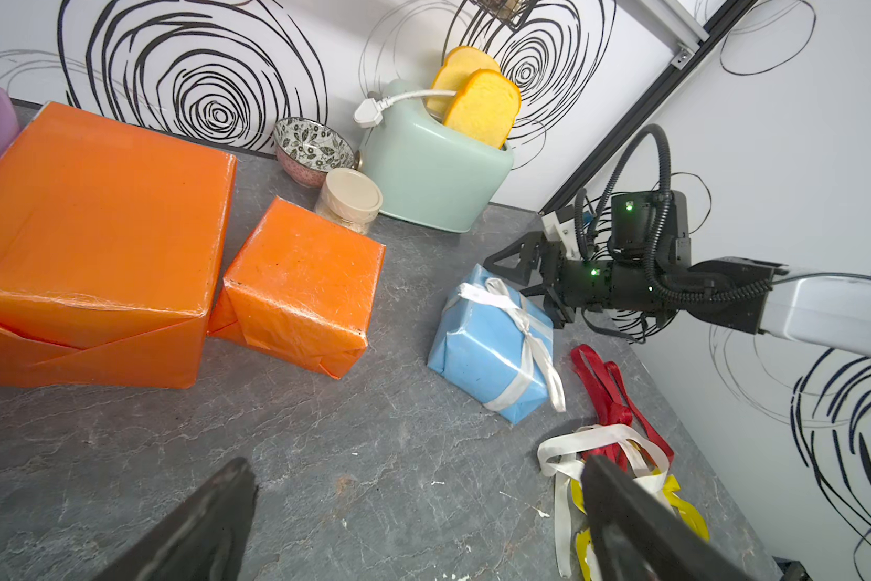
Prompt: What is the depth gap between the gripper fingertips and the tied white bow near x=490, y=295, along the approach direction only?
A: 11.9 cm
B: 19.3 cm
C: 7.3 cm
D: 31.4 cm
Response: D

Prompt: What's the along-axis gap between the gripper tips and the light-blue box near x=477, y=350?
A: 13.1 cm
B: 6.8 cm
C: 25.1 cm
Response: C

Prompt: Identify whether the tied white bow near x=490, y=295 is left or right of the gripper in the image.
A: right
B: left
Response: A

Prompt: In which direction and by how much should the end effector translate sideways to align with the light-blue box near x=477, y=350?
A: 6.9 cm to the right
B: 6.9 cm to the left
Response: A

